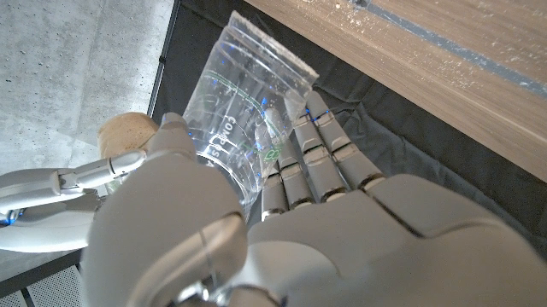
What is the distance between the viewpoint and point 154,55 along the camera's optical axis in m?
0.84

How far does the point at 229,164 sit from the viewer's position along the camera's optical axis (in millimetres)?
116

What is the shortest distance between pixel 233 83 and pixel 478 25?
204 millimetres

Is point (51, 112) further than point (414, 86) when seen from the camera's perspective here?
Yes

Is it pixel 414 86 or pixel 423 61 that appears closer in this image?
pixel 423 61

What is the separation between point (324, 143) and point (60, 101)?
0.99 m

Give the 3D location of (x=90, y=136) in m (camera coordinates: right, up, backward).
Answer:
(-0.790, 0.088, -0.838)

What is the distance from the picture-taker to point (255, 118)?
0.370 ft

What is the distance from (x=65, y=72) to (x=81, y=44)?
0.343 ft

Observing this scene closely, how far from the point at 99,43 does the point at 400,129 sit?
3.260 feet

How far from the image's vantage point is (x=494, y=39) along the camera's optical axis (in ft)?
0.51

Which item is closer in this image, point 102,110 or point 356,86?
point 356,86

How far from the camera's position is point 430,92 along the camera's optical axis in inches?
12.65

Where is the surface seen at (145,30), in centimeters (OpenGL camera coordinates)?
(-49.7, 47.4, -76.3)

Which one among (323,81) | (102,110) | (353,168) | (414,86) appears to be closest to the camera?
(353,168)

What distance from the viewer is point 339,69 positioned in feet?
1.60

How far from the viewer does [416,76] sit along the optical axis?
0.30 meters

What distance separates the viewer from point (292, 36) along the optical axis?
0.54 meters

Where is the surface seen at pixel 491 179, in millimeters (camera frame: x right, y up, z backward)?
(445, -39, -382)

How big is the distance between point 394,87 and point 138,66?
3.131 feet

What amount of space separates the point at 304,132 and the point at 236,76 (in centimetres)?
5.2

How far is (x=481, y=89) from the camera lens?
22.6 cm

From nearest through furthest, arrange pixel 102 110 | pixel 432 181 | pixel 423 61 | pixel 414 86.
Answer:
pixel 423 61 < pixel 414 86 < pixel 432 181 < pixel 102 110
